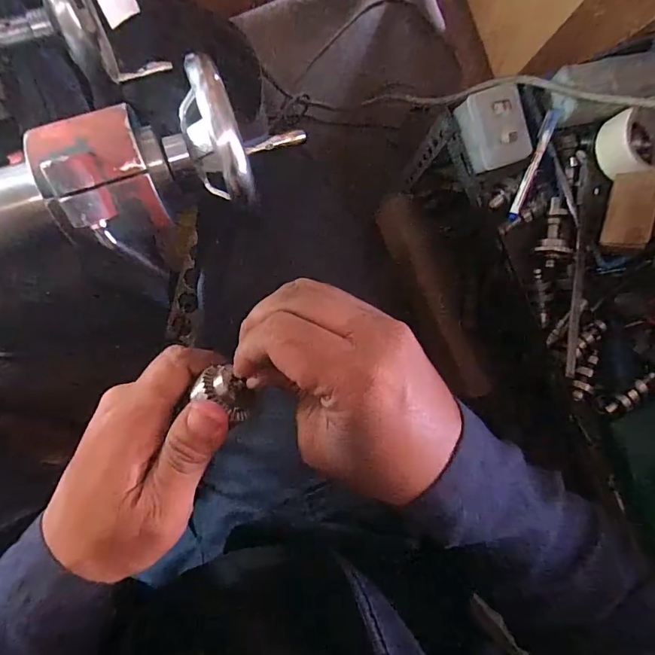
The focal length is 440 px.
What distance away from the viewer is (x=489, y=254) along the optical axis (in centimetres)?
74.6

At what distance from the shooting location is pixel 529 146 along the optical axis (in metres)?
0.523

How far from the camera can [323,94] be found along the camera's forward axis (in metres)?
1.131

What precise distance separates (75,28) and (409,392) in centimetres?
41.6

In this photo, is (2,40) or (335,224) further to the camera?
(335,224)

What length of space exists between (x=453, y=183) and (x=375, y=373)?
0.652 m

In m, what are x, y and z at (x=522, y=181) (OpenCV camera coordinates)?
(0.244, -0.182, 0.552)

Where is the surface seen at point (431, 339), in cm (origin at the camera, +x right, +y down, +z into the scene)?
(18.9, 2.3, 80.8)

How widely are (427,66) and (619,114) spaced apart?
62.3cm

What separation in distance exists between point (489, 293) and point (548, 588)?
21.50 inches

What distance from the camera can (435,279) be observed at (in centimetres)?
77.6

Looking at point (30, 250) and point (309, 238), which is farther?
point (309, 238)

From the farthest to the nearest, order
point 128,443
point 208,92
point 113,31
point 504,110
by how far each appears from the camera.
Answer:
point 113,31, point 504,110, point 208,92, point 128,443

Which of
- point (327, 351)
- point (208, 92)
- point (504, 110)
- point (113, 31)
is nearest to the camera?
point (327, 351)

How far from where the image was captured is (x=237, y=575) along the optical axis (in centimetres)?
31.1

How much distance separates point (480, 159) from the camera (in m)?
0.534

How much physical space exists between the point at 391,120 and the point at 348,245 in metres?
0.322

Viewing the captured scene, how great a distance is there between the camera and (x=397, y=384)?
18.5 centimetres

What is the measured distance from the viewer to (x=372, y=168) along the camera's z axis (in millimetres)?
1104

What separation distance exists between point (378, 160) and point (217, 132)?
0.905 m

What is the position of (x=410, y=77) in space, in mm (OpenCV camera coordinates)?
(198, -597, 1053)

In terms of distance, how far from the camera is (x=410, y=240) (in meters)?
0.774

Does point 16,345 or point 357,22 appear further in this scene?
point 357,22
